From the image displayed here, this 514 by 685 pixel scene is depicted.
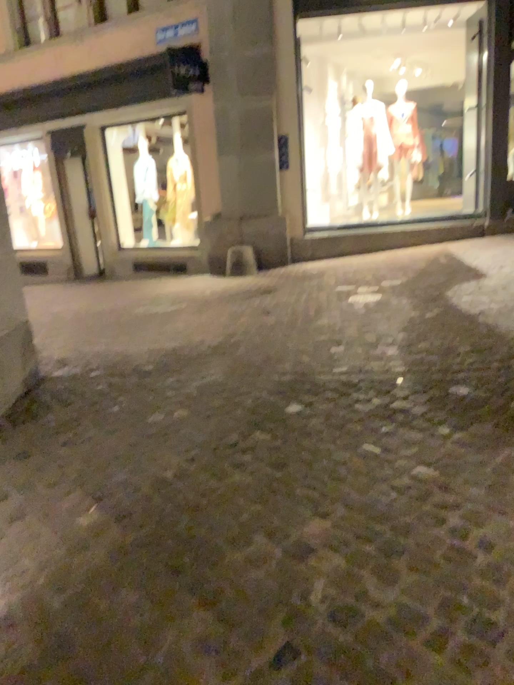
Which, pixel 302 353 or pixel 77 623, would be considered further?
pixel 302 353

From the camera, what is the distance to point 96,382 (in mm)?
3717

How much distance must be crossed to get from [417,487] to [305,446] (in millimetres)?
558

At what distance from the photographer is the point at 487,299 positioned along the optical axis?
421cm

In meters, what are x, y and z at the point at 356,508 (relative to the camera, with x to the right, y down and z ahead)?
(0.36, 0.62, 2.05)

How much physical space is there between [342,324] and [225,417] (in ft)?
5.26

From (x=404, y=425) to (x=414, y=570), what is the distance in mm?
946

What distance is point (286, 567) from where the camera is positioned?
1.81 metres

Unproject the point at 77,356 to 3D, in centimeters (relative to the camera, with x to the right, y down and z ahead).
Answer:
(-131, 15, 421)

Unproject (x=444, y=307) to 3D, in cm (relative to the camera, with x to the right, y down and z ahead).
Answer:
(138, -20, 420)

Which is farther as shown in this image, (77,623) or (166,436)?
(166,436)

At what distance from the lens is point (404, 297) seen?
4605mm

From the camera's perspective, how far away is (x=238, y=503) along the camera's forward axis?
85.7 inches

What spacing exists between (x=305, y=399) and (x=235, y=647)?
1572 millimetres

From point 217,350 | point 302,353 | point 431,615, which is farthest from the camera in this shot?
point 217,350

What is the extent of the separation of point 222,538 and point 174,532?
192 mm

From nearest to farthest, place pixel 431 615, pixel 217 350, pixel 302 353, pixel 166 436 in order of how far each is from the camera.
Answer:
pixel 431 615
pixel 166 436
pixel 302 353
pixel 217 350

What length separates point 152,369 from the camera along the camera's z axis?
384 centimetres

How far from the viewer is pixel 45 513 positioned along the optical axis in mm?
2326

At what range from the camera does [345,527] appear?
1956 millimetres

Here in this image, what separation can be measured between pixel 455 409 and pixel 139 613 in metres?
1.67

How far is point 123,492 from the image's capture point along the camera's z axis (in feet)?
7.79

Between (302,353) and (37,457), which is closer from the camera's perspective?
(37,457)
